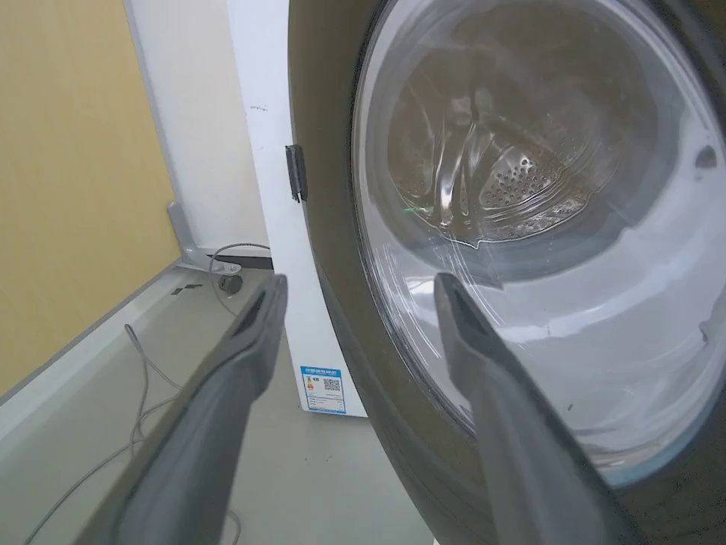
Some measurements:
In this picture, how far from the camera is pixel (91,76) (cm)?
About 79.0 centimeters
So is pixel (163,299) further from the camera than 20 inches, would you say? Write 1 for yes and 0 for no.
1
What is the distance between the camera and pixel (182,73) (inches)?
About 36.0 inches
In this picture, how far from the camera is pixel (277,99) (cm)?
About 39.4 centimeters
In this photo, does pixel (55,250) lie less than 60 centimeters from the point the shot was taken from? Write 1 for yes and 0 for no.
0
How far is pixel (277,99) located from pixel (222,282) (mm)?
About 802 millimeters
